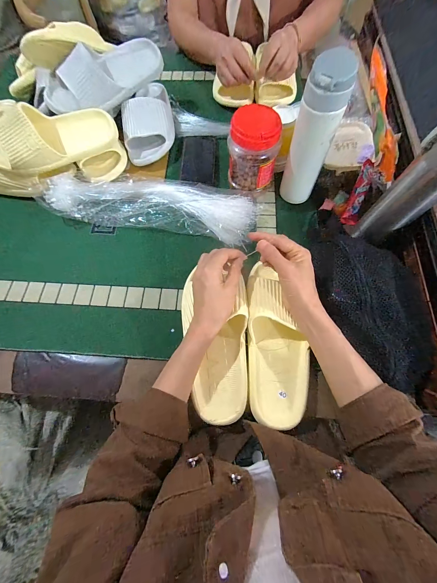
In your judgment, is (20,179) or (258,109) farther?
(20,179)

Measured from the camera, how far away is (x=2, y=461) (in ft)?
1.277

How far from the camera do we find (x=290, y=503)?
0.239m

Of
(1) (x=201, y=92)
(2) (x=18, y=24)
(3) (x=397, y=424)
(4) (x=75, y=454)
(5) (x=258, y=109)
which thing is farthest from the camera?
(2) (x=18, y=24)

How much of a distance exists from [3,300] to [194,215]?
38.7cm

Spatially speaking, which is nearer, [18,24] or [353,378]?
[353,378]

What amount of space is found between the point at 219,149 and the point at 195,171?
0.284 ft

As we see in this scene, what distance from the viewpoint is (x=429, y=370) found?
1.229 feet

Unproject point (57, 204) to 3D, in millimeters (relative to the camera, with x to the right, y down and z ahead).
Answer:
(-316, -171, 488)

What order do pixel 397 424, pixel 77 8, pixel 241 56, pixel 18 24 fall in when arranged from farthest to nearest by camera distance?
pixel 77 8, pixel 18 24, pixel 241 56, pixel 397 424

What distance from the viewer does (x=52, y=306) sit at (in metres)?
0.449

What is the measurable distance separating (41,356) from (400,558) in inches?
19.43

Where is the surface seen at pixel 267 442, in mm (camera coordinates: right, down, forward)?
(67, 206, 339)

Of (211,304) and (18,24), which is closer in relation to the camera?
(211,304)

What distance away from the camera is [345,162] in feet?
1.587

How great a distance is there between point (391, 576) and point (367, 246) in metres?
0.420

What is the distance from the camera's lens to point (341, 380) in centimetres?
33.1

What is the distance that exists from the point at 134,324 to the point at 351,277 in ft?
1.340

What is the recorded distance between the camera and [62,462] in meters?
0.446

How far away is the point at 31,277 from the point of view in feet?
1.540

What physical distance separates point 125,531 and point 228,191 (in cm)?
52.7

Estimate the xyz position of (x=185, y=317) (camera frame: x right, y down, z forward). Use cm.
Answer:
(-5.5, 4.4, 41.2)

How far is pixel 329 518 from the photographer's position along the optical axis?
0.707 feet
